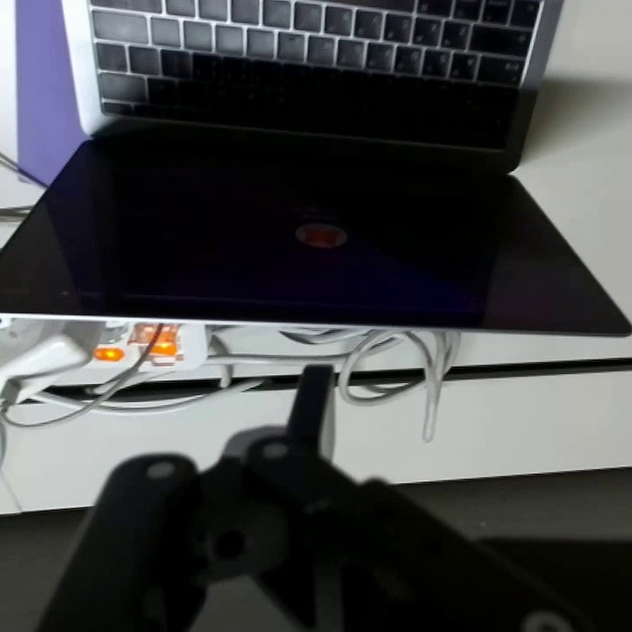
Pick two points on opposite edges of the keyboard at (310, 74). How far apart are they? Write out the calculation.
Real span ~ 27.6 cm
Endpoints: (98, 74), (523, 74)
Apparent span = 523 - 98 = 425 px
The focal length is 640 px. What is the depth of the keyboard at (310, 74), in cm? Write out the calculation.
Distance from the camera = focal length * real span / apparent span = 640 * 27.6 / 425 = 41.6 cm
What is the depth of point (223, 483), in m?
0.113
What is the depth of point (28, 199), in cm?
45.6
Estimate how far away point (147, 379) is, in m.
0.542
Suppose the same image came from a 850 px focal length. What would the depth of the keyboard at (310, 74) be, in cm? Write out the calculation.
Distance from the camera = focal length * real span / apparent span = 850 * 27.6 / 425 = 55.2 cm
